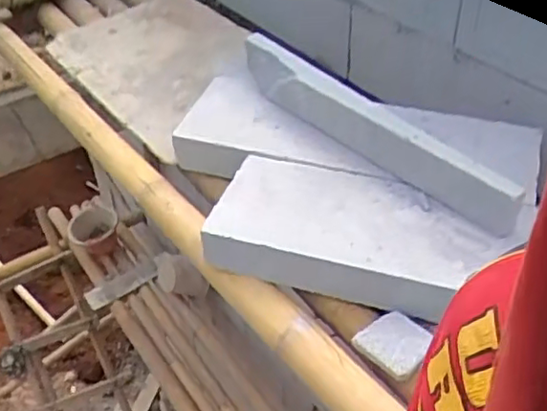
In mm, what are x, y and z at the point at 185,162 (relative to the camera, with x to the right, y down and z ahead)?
(-160, -78, 1161)

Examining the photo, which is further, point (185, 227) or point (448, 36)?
point (448, 36)

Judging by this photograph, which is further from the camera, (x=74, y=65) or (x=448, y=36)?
(x=74, y=65)

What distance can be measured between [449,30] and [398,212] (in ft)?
1.616

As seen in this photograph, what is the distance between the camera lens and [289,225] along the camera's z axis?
0.926m

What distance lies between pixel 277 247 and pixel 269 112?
368mm

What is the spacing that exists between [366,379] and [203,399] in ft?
6.153

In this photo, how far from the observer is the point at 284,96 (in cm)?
114.3

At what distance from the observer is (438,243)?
0.905m

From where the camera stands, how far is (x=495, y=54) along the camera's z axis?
3.936 ft

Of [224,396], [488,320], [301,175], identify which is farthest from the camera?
[224,396]

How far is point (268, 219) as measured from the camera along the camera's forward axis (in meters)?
0.935

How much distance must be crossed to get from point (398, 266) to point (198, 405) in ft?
6.330

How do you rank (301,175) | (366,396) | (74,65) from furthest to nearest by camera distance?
(74,65) → (301,175) → (366,396)

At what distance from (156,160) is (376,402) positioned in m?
0.646

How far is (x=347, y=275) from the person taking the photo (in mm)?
895

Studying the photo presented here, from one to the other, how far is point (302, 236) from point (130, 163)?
451 mm

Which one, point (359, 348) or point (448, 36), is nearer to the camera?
point (359, 348)

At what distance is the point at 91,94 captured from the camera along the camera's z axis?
1.500 m

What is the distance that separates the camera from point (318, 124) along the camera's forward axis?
109.9cm

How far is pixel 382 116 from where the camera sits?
1015 mm

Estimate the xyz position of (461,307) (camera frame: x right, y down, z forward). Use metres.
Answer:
(0.078, 0.042, 0.271)

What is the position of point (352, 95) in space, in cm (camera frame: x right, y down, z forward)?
(13.1, -18.3, 107.4)
